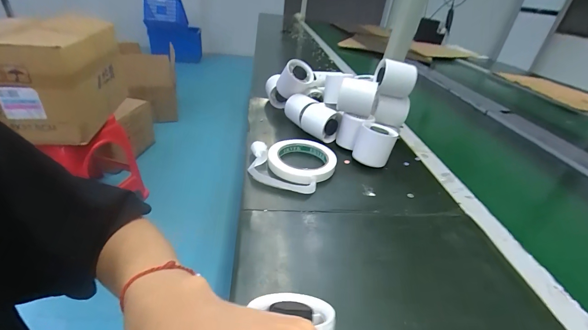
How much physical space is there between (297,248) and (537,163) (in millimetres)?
923

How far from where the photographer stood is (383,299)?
26.7cm

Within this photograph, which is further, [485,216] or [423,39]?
[423,39]

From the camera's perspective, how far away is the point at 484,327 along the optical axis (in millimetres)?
259

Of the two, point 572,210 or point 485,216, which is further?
point 572,210

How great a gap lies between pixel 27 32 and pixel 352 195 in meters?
1.19

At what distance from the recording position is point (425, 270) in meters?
0.30

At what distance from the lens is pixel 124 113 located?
4.552ft

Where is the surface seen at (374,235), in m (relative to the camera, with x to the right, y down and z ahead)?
(0.094, 0.083, 0.336)

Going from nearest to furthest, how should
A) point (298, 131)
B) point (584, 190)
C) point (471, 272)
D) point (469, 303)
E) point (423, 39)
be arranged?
point (469, 303), point (471, 272), point (298, 131), point (584, 190), point (423, 39)

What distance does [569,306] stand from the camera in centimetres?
28.4

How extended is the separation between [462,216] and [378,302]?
0.640 feet

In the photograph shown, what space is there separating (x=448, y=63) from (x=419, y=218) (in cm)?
127.0

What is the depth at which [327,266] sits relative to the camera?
0.961 ft

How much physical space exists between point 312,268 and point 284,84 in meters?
0.37

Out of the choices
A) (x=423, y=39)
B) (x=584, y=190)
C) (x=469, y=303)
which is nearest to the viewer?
(x=469, y=303)

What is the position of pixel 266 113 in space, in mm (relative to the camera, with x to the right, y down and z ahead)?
(-57, -107, 592)

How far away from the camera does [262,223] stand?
0.34m

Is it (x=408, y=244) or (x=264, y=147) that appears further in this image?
(x=264, y=147)

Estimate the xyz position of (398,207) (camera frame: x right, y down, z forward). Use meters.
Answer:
(0.142, 0.058, 0.387)

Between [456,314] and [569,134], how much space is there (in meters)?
0.83

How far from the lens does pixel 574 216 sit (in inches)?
33.54

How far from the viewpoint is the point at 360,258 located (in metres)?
0.31
